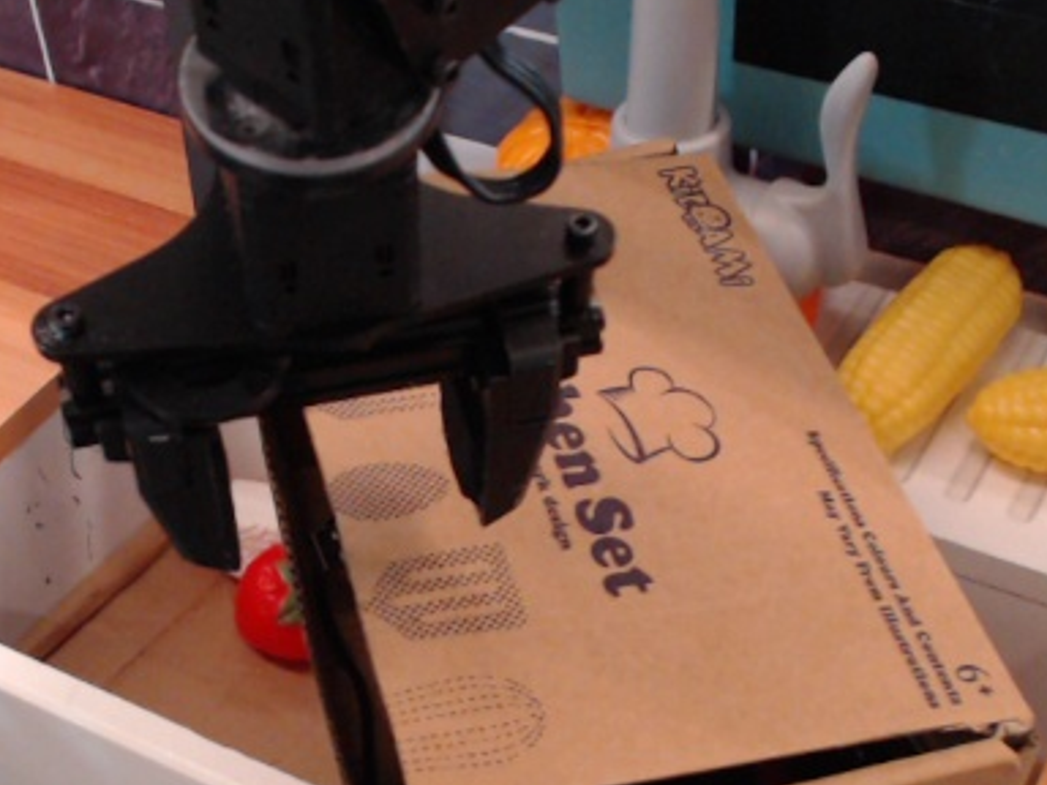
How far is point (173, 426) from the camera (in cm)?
29.3
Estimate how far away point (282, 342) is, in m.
0.284
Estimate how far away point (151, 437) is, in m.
0.293
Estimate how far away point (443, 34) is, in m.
0.233
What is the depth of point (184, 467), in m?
0.302
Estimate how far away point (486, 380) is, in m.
0.304
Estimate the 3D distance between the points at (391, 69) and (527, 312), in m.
0.069
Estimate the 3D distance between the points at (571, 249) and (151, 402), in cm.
7.9
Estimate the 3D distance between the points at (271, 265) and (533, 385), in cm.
6.0
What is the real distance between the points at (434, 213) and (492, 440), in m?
0.045
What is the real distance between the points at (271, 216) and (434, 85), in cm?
3.2
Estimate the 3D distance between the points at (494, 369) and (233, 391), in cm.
4.8
